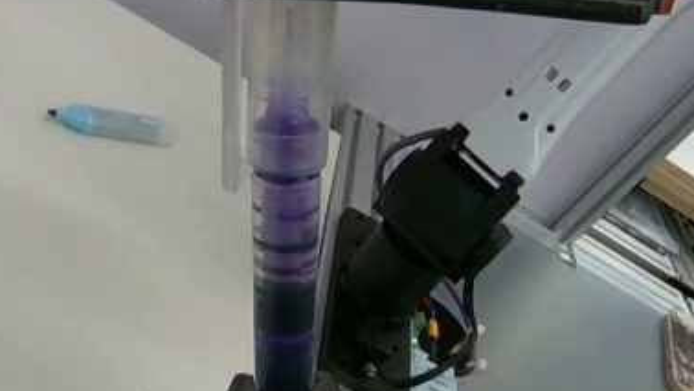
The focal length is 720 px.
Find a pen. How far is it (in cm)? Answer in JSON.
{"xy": [85, 118], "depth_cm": 52.1}
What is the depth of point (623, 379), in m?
0.70
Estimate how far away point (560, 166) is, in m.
0.81
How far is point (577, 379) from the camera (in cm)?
65.5
